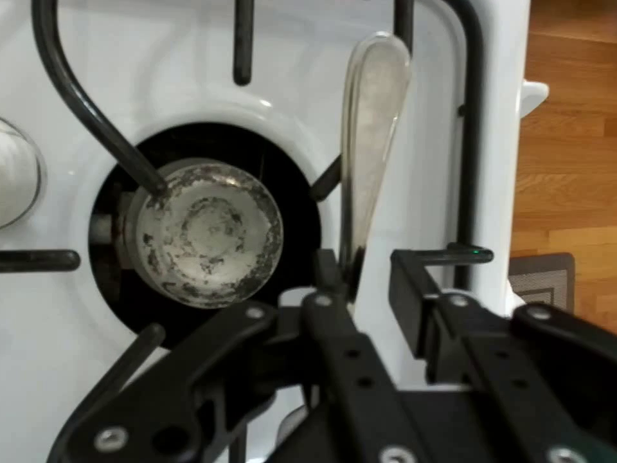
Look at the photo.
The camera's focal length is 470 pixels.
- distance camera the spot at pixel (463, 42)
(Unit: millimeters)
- 227 mm
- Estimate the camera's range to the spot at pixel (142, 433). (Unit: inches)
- 3.2 in
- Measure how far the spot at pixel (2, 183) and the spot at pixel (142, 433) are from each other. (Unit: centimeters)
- 7.6 cm
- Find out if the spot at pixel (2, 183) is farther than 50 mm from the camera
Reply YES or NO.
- YES
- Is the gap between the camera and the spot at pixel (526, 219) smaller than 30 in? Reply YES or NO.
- NO
